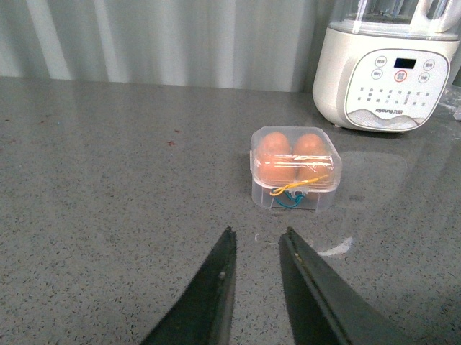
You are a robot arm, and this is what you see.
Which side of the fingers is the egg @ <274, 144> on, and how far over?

right 2 inches

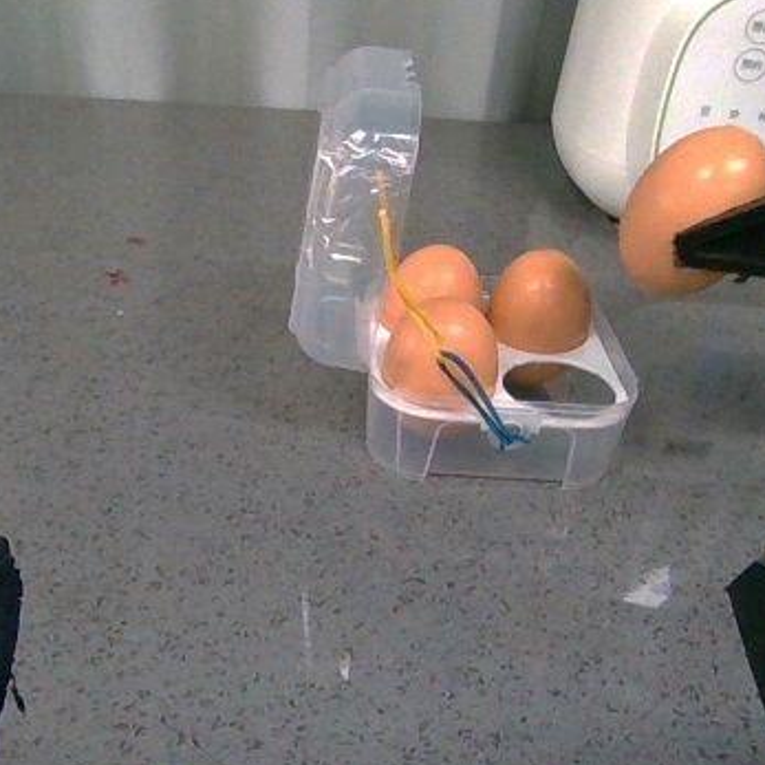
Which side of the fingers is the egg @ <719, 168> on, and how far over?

right 5 inches

